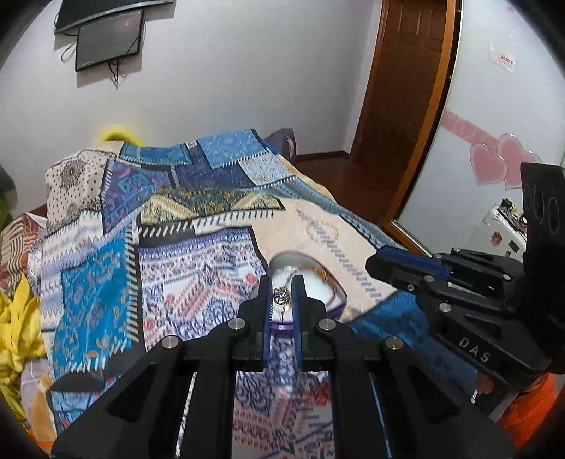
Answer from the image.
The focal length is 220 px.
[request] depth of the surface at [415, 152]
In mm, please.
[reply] approx. 952 millimeters
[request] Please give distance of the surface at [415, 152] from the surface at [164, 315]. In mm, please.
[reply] approx. 1229 millimeters
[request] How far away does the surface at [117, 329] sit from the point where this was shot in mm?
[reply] approx. 156 millimeters
